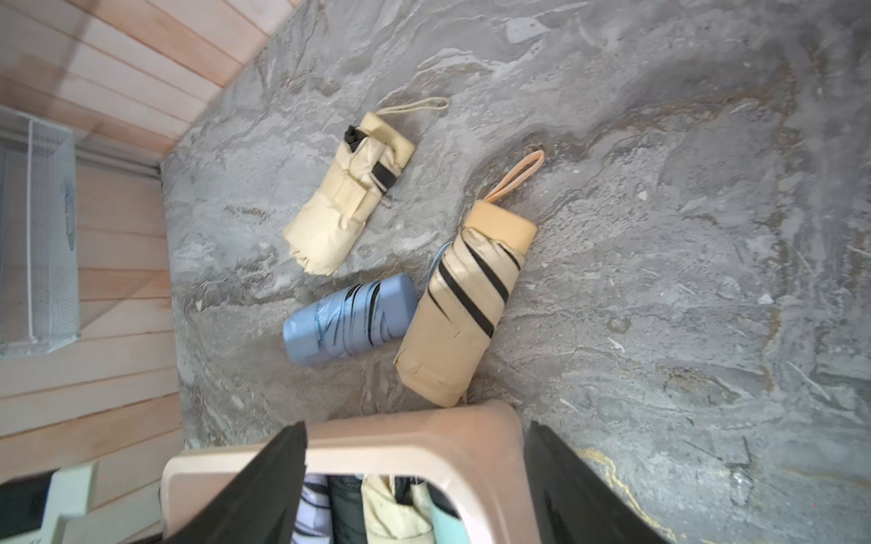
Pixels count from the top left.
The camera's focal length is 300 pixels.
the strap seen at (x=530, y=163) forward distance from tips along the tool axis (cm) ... 20.0
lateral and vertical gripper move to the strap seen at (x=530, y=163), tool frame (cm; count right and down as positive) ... (+9.1, -4.8)
